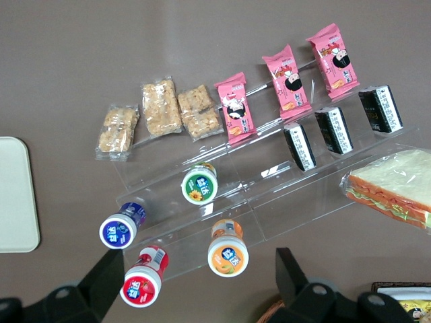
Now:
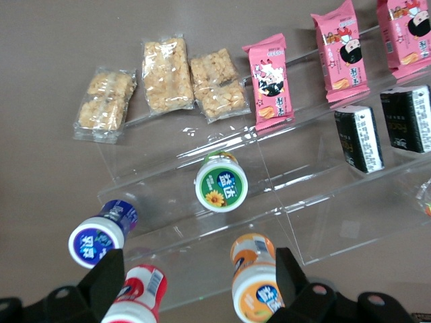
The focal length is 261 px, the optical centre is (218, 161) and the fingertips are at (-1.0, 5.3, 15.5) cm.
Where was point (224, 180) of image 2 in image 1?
[201, 182]
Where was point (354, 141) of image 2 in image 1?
[293, 149]
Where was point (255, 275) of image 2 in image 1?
[220, 242]
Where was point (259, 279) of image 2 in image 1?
[222, 244]
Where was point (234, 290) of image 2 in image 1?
[208, 253]
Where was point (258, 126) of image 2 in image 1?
[231, 141]
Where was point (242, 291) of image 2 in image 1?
[212, 253]
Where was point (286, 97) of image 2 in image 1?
[248, 118]
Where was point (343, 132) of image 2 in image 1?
[288, 142]
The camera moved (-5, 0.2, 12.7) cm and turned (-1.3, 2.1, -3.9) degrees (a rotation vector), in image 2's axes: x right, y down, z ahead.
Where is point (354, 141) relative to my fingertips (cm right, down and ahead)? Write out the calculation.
In image 1: (293, 149)
Lens distortion: small
With the camera's turn undone = (293, 149) rotated by (1.3, -2.1, 3.9) degrees = (284, 148)
Parallax in x = 284 − 354 = -70 px
Pixels from centre = 284 − 218 = 66 px
Depth = (focal length × move right − pixels from centre × move ahead) / parallax = (261 × (-5) − 66 × 12.7) / (-70) = (-1305 − 838.2) / (-70) = -2143.2 / (-70) = 30.6 cm
Right of the camera ≈ 16.1 cm
Down from the camera ≈ -2.4 cm
Offset = (right, down, depth) − fingertips = (16.1, -2.4, 30.6) − (-1.0, 5.3, 15.5) = (17.1, -7.7, 15.1) cm
Would the fingertips close on that exact spot? no
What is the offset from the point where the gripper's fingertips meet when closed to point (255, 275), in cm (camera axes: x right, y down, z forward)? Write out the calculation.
In image 1: (220, 242)
Lens distortion: small
With the camera's turn undone = (220, 242) rotated by (1.3, -2.1, 3.9) degrees = (205, 235)
Parallax in x = 205 − 255 = -50 px
Pixels from centre = 205 − 218 = -13 px
Depth = (focal length × move right − pixels from centre × move ahead) / parallax = (261 × (-5) − (-13) × 12.7) / (-50) = (-1305 − (-165.1)) / (-50) = -1139.9 / (-50) = 22.8 cm
Right of the camera = (x − centre x) × depth / focal length = (255 − 218) × 22.8 / 261 = 3.2 cm
Down from the camera = (y − centre y) × depth / focal length = (275 − 161) × 22.8 / 261 = 10.0 cm
Offset = (right, down, depth) − fingertips = (3.2, 10.0, 22.8) − (-1.0, 5.3, 15.5) = (4.2, 4.7, 7.3) cm
Would the fingertips close on that exact spot? no
